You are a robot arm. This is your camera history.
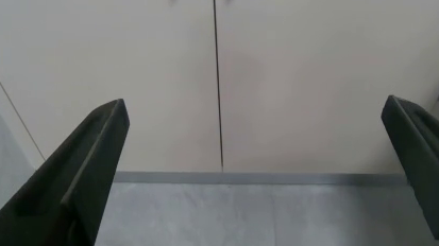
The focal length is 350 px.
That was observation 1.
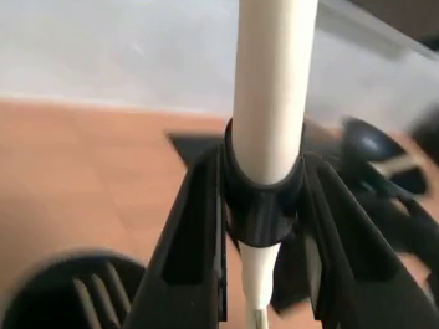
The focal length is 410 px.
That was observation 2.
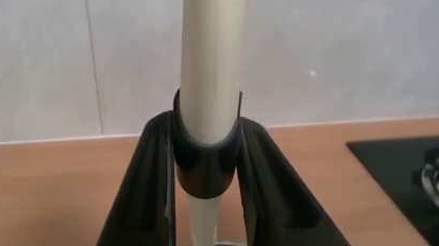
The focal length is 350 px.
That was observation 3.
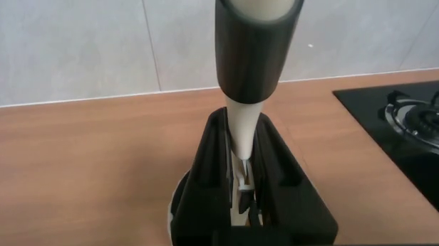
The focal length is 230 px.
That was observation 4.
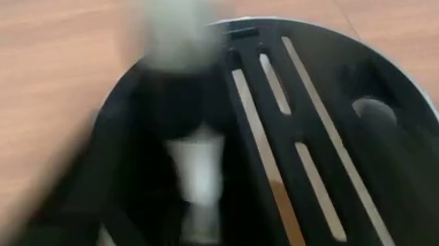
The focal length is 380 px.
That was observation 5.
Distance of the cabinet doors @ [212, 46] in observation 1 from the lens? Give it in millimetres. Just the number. 585
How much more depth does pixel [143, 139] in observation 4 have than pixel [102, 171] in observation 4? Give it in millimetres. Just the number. 72
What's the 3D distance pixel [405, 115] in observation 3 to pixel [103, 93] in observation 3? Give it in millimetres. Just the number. 775
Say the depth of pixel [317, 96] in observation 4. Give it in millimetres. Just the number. 720
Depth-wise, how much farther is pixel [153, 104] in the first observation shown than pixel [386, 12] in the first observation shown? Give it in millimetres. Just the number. 153
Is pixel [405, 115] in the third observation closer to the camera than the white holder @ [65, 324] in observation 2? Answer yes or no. No
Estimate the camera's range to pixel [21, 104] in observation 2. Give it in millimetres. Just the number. 671
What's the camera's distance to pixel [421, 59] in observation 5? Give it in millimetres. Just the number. 471
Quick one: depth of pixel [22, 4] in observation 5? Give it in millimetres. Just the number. 543
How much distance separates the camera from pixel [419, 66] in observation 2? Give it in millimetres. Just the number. 1387
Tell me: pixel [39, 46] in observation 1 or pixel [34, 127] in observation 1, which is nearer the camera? pixel [39, 46] in observation 1
